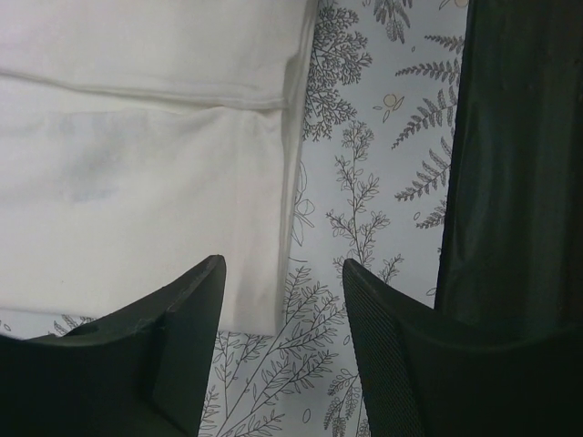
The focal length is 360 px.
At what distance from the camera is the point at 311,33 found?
0.679ft

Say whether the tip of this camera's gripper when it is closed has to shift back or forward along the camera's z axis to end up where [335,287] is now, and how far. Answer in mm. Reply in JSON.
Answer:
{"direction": "forward", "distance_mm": 50}

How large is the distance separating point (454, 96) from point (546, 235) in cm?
9.4

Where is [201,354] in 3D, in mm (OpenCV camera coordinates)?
(-26, 42, 113)

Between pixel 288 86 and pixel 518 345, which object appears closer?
pixel 518 345

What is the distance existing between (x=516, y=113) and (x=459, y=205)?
63 millimetres

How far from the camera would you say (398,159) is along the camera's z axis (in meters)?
0.20

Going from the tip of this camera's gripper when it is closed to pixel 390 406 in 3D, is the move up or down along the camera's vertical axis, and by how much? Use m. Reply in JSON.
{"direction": "down", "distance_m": 0.024}

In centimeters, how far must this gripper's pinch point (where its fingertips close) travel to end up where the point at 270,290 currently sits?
5.5

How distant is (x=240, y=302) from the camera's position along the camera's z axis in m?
0.20

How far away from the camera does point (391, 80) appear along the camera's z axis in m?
0.20

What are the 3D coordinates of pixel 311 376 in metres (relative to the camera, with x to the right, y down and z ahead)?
(0.015, 0.086, 0.197)

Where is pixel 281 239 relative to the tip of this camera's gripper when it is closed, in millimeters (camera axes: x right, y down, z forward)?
(0, -8, 52)

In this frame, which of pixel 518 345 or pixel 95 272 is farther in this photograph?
pixel 95 272

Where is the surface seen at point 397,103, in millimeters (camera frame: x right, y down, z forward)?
(65, -68, 204)

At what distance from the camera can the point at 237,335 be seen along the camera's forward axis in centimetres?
19.9

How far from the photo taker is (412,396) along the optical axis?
2.66 inches

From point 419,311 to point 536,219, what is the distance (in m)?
0.15

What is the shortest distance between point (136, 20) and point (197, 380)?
20.8cm

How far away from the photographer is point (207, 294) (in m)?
0.12

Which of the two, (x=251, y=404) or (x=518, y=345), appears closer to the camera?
(x=518, y=345)

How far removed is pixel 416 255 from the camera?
0.653ft

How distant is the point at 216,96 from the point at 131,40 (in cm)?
6.2

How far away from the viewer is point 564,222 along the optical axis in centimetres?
19.8

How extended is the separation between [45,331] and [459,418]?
0.733 feet
